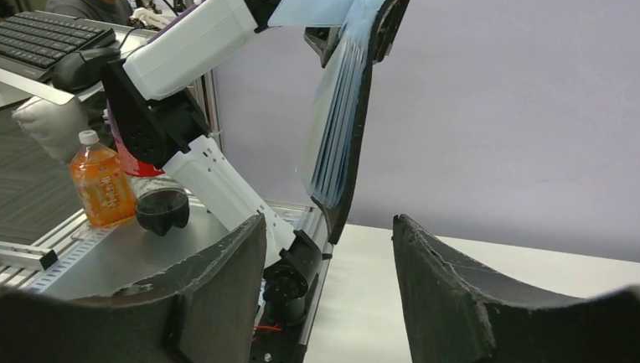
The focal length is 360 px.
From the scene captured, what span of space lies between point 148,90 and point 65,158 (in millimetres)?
1266

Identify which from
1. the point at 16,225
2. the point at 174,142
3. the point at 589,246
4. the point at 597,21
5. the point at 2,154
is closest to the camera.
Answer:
the point at 174,142

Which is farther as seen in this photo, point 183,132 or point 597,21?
point 597,21

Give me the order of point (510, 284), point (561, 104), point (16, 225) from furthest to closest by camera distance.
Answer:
1. point (16, 225)
2. point (561, 104)
3. point (510, 284)

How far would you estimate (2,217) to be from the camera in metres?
2.07

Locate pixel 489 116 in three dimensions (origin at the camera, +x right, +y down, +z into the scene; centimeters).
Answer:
(32.2, -12.2, 67.2)

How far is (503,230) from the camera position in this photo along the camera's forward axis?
0.78 meters

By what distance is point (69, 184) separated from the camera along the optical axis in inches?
94.31

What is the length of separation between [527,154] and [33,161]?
3159mm

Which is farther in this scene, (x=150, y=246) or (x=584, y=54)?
(x=150, y=246)

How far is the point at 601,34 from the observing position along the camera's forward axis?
56.7cm

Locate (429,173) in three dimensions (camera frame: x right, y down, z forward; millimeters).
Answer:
(232, -16, 758)

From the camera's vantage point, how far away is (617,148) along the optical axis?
2.120 feet

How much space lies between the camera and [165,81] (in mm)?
412

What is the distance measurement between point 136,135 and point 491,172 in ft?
2.09

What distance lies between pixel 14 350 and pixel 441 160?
0.76 metres

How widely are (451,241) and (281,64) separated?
0.51 meters

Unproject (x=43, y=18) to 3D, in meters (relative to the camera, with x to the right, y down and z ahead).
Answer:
(-0.508, -0.300, 0.679)

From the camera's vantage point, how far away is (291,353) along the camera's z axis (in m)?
0.53

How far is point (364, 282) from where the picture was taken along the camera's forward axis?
66.0 centimetres

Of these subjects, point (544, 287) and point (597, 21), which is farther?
point (544, 287)

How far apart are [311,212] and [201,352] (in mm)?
768

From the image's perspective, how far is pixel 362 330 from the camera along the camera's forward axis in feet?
1.88
